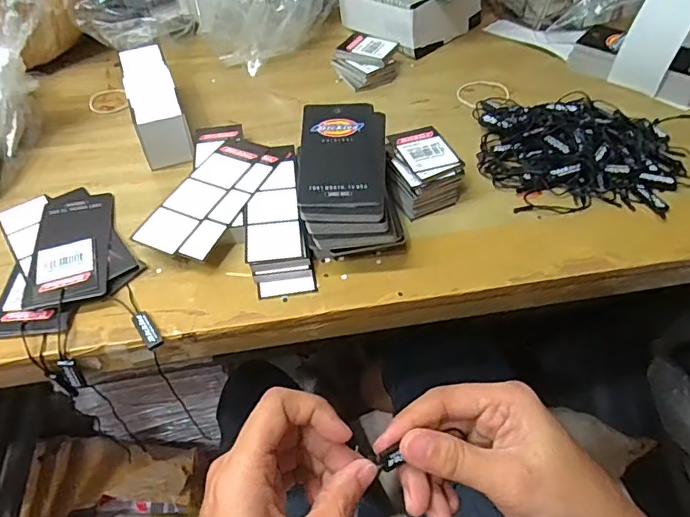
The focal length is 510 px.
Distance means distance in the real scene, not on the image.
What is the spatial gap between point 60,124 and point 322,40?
0.27 metres

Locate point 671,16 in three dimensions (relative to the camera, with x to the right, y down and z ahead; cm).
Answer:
(26.3, -19.6, 42.5)

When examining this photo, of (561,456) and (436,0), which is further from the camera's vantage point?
(436,0)

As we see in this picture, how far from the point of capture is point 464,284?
12.70 inches

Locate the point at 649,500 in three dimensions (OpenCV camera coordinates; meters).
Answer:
(0.486, 0.388, 0.839)

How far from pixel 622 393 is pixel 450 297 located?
76.9 cm

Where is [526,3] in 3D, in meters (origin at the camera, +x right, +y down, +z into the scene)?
(0.188, -0.265, 0.538)

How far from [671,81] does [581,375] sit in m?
0.74

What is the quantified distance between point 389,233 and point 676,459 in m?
0.69

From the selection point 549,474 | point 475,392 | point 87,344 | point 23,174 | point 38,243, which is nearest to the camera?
point 549,474

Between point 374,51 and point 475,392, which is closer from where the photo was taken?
point 475,392

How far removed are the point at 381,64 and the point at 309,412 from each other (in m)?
0.35

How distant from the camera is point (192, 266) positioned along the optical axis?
1.101 feet

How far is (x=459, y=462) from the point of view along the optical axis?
22.9 centimetres

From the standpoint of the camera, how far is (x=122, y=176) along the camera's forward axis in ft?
1.31

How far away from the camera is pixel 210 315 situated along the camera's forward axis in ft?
1.02

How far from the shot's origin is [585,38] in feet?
1.58

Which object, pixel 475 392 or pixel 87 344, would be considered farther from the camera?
pixel 87 344

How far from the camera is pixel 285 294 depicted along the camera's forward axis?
0.32m

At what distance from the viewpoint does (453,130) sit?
42.8cm

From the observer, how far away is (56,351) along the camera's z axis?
0.955 feet

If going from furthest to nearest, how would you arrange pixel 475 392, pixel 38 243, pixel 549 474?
pixel 38 243 → pixel 475 392 → pixel 549 474

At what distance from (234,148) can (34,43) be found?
258 mm
